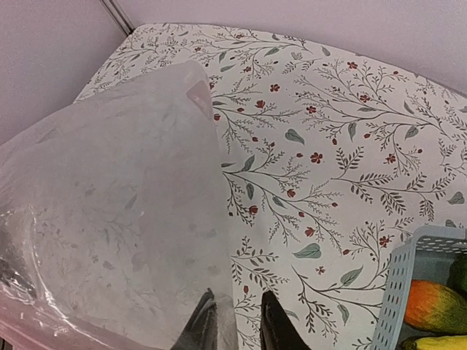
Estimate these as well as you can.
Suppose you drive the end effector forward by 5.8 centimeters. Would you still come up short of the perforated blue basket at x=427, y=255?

Yes.

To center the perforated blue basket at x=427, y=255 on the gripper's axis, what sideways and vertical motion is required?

Move 23.4 centimeters to the right and 10.1 centimeters down.

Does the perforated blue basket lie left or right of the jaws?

The answer is right.

